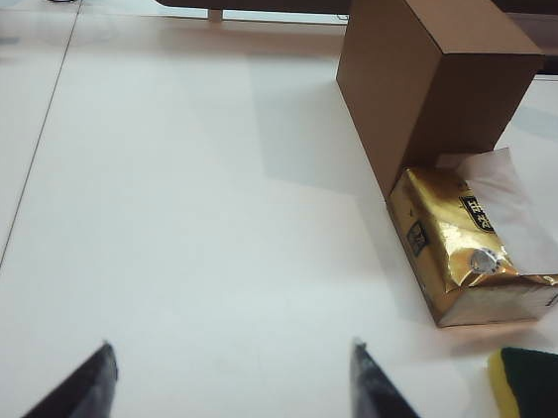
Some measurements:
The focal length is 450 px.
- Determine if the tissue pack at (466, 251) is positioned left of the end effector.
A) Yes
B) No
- B
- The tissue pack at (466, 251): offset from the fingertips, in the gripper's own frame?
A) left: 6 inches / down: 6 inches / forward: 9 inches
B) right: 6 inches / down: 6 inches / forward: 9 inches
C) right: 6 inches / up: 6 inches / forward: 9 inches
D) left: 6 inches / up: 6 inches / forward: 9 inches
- B
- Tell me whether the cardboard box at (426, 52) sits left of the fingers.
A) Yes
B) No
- B
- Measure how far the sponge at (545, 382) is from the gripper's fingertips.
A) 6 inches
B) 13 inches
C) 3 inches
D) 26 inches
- B
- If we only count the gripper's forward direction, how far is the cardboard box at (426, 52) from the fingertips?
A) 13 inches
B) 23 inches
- A
